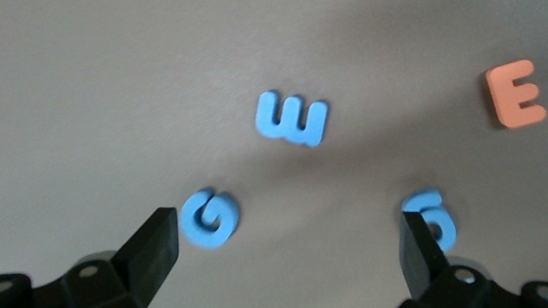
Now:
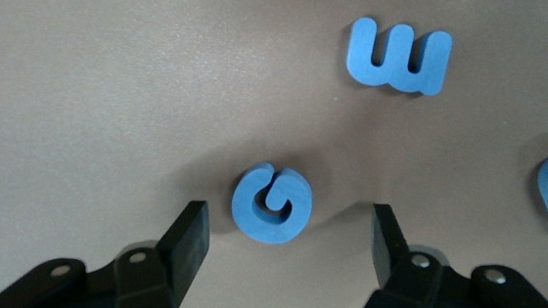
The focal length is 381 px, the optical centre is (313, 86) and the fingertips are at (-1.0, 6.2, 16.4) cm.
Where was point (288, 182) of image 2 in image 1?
[218, 203]
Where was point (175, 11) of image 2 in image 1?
[149, 83]
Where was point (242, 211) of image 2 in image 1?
[186, 223]
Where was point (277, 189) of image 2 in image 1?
[210, 208]
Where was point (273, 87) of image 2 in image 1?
[211, 136]
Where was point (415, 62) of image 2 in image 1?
[302, 122]
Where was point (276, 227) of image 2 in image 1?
[209, 235]
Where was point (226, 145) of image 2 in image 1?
[181, 174]
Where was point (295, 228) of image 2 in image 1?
[223, 236]
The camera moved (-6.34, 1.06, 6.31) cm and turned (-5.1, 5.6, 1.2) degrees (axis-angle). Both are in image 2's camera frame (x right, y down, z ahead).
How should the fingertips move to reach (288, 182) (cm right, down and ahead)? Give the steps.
Same point in image 1: (218, 203)
Lens distortion: small
Without the rotation = (218, 203) rotated by (5.1, -5.6, -1.2) degrees = (182, 172)
Shift in x = 182 − 288 = -106 px
Pixels from centre = 182 − 313 = -131 px
Depth = (focal length × move right − pixels from centre × move ahead) / shift = (381 × (-6.34) − (-131) × 6.31) / (-106) = (-2415.54 − (-826.61)) / (-106) = -1588.93 / (-106) = 15.0 cm
Right of the camera = (x − centre x) × depth / focal length = (288 − 313) × 15.0 / 381 = -1.0 cm
Down from the camera = (y − centre y) × depth / focal length = (182 − 86) × 15.0 / 381 = 3.8 cm
Offset = (right, down, depth) − fingertips = (-1.0, 3.8, 15.0) − (-1.0, 6.2, 16.4) = (0.0, -2.4, -1.4) cm
Between the fingers? no
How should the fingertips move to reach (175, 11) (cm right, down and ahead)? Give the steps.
Same point in image 1: (149, 83)
Lens distortion: small
Without the rotation = (149, 83) rotated by (5.1, -5.6, -1.2) degrees = (102, 52)
Shift in x = 102 − 175 = -73 px
Pixels from centre = 102 − 313 = -211 px
Depth = (focal length × move right − pixels from centre × move ahead) / shift = (381 × (-6.34) − (-211) × 6.31) / (-73) = (-2415.54 − (-1331.41)) / (-73) = -1084.13 / (-73) = 14.9 cm
Right of the camera = (x − centre x) × depth / focal length = (175 − 313) × 14.9 / 381 = -5.4 cm
Down from the camera = (y − centre y) × depth / focal length = (11 − 86) × 14.9 / 381 = -2.9 cm
Offset = (right, down, depth) − fingertips = (-5.4, -2.9, 14.9) − (-1.0, 6.2, 16.4) = (-4.4, -9.1, -1.5) cm
Between the fingers? no
